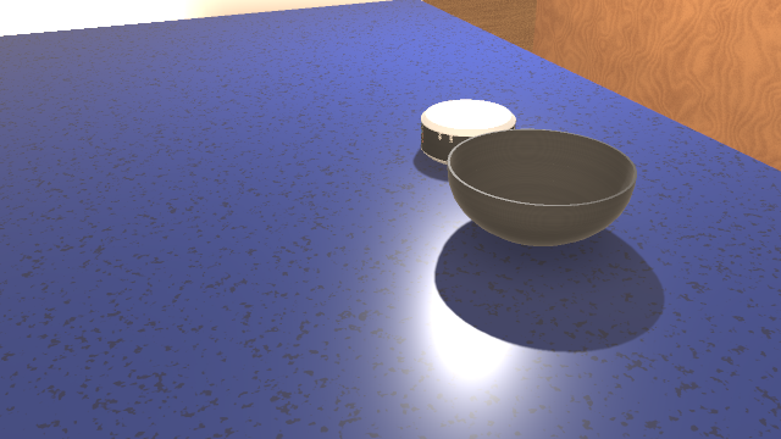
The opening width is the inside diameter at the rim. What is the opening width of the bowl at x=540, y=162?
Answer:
0.124 m
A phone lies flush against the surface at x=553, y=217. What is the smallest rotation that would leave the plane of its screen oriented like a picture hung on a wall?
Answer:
6 degrees
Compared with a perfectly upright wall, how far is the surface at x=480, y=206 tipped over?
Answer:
9 degrees
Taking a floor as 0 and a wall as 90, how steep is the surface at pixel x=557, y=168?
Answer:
55 degrees
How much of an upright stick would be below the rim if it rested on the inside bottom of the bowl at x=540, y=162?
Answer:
0.050 m
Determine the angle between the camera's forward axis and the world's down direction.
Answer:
61 degrees
